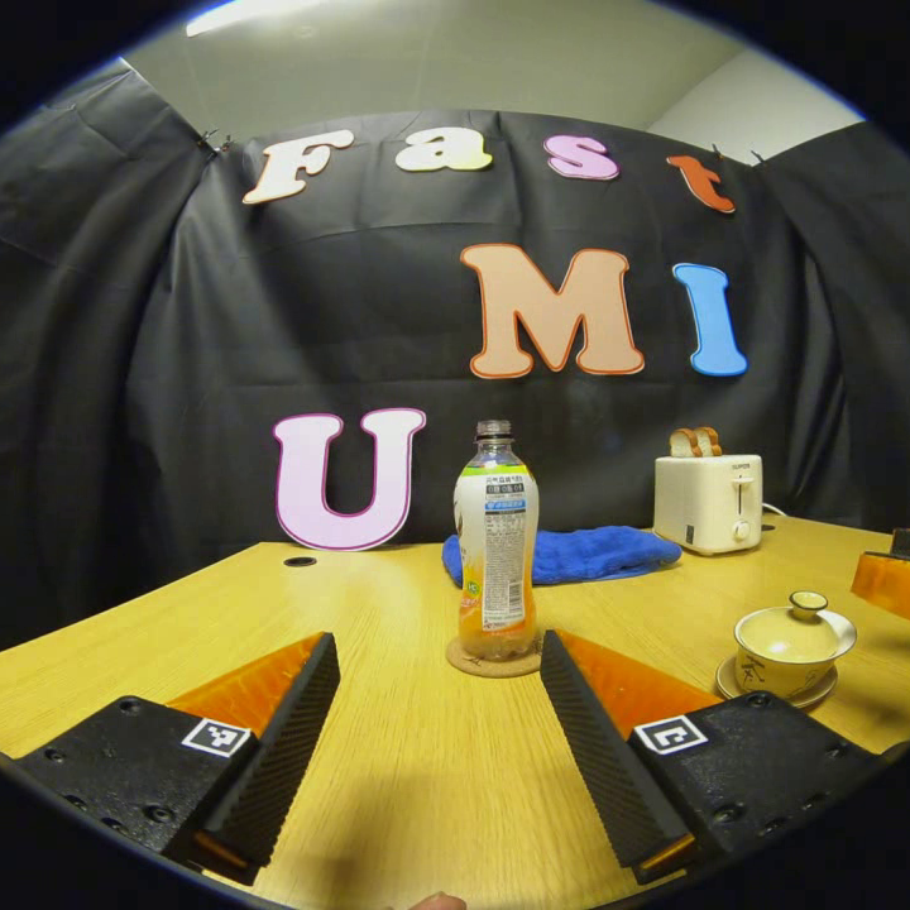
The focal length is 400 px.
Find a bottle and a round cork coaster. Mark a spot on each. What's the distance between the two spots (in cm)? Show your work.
Bottle: at (494, 503), depth ≈ 26.1 cm
Round cork coaster: at (483, 667), depth ≈ 27.1 cm
Gap across the image ≈ 14.7 cm
Depth gap = 27.1 − 26.1 = 1.0 cm
Distance = √(gap across the image² + depth gap²) = √(14.7² + 1.0²) = 14.7 cm
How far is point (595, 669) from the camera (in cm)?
11.0
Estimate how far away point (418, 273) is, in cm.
70.8
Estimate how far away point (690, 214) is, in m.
0.697
